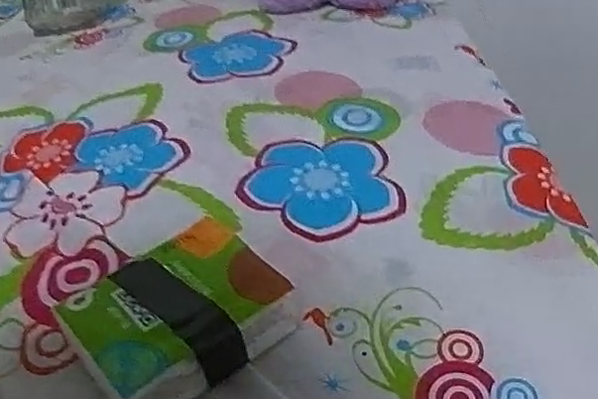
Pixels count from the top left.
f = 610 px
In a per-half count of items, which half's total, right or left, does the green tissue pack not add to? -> right
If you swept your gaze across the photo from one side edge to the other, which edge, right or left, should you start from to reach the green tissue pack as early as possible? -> left
